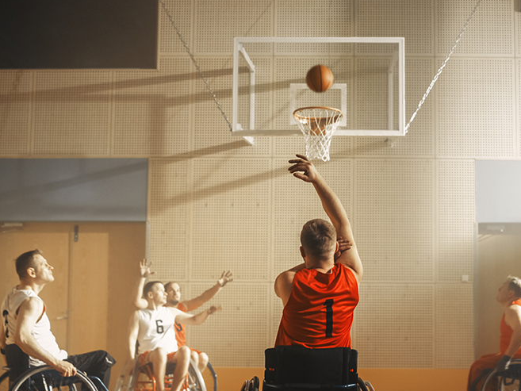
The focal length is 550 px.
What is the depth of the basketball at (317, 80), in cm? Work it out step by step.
Edge pixels: (319, 64), (319, 92)
Actual size: about 21.8 cm
Size in pixels = 92 - 64 = 28 px
Depth = focal length * actual size / size in pixels = 550 * 21.8 / 28 = 428.2 cm
